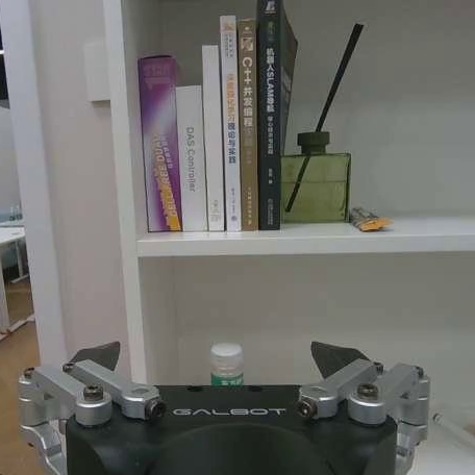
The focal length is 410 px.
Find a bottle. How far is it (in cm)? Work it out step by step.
Pixel: (225, 354)
Edges: (211, 364), (242, 364)
Apparent size = 242 − 211 = 31 px
Real size ≈ 3.7 cm
Depth = focal length × real size / apparent size = 410 × 3.7 / 31 = 48.9 cm
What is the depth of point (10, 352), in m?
2.755
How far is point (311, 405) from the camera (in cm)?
14.4
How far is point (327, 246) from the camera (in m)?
0.433
